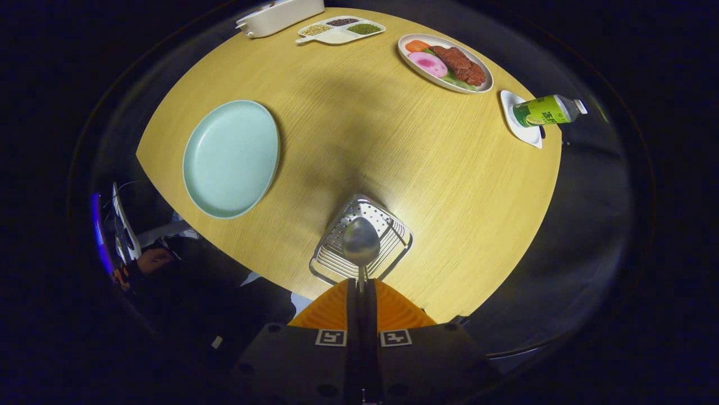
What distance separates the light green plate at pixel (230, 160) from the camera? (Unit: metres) about 0.239 m
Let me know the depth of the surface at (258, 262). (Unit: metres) about 0.279 m
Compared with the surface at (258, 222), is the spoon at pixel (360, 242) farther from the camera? no
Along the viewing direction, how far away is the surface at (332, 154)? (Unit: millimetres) about 252 mm
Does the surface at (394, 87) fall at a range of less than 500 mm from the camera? yes
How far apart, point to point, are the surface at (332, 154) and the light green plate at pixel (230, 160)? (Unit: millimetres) about 179 mm
